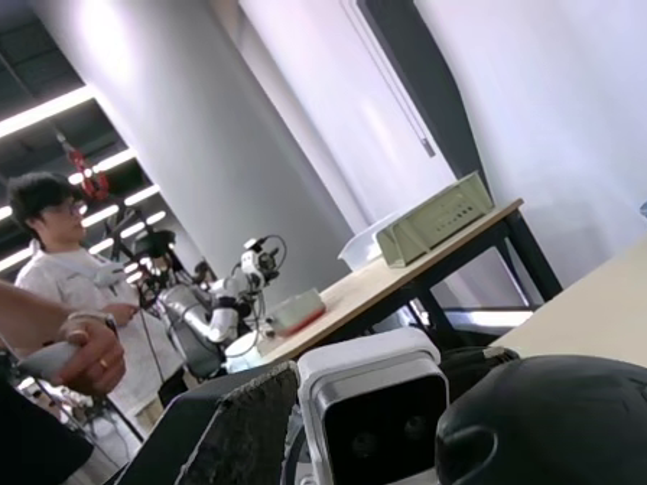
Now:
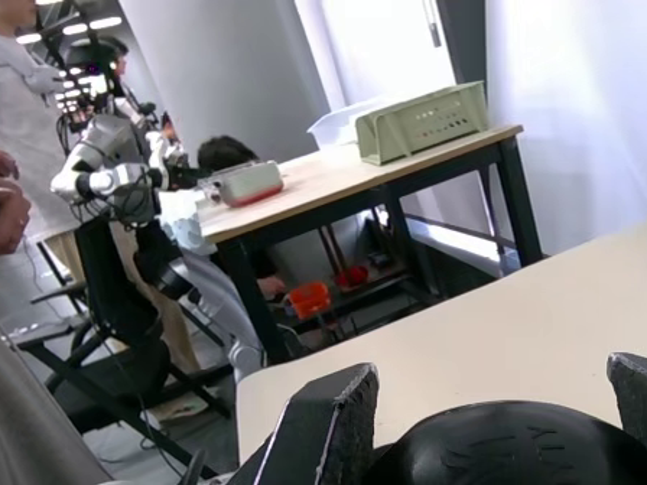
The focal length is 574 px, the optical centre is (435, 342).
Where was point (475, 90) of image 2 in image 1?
[473, 180]
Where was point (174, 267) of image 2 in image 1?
hidden
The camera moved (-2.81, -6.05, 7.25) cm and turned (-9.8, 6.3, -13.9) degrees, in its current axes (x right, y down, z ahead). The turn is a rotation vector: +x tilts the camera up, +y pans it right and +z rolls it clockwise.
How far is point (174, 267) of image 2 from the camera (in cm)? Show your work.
Match in image 1: hidden, so can't triangulate
Depth by eye ≈ 155.3 cm
